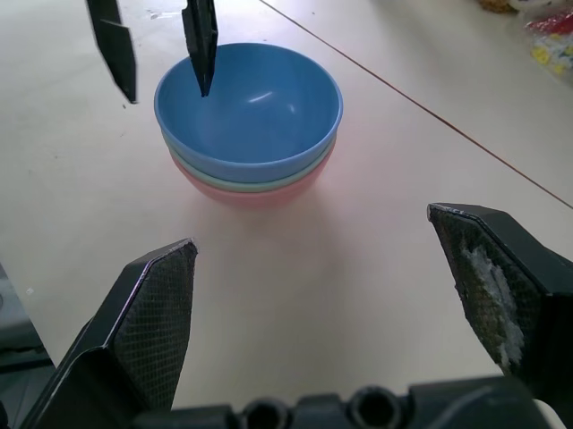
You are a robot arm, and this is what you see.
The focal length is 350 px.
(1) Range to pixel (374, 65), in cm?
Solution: Approximately 38.4 cm.
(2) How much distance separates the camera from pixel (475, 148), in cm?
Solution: Roughly 33.8 cm.
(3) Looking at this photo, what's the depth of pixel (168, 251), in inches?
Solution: 3.3 in or so.
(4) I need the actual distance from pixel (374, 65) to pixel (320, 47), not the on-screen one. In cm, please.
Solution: Straight line: 6.4 cm.
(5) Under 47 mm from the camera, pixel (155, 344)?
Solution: no
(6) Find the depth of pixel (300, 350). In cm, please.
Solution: That's 23.0 cm.
